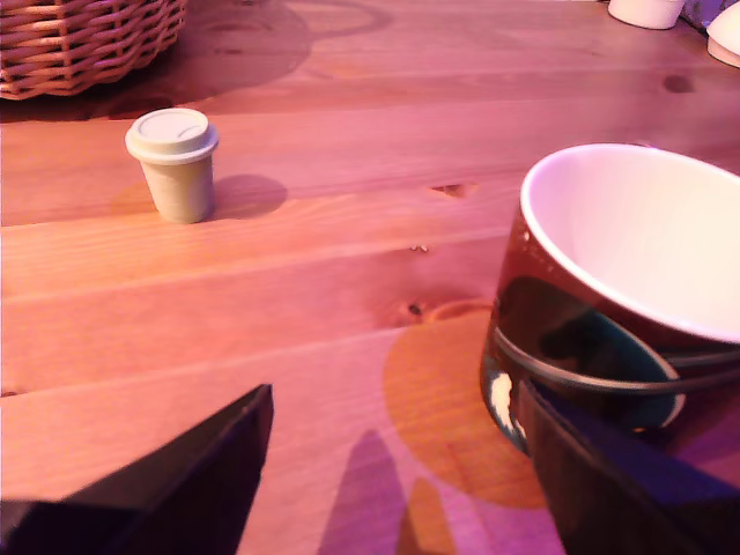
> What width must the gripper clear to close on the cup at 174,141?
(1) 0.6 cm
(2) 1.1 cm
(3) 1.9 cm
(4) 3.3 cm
(4)
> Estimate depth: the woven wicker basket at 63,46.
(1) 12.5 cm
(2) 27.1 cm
(2)
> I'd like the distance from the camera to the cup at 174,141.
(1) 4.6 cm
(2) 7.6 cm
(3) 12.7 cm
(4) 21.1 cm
(4)
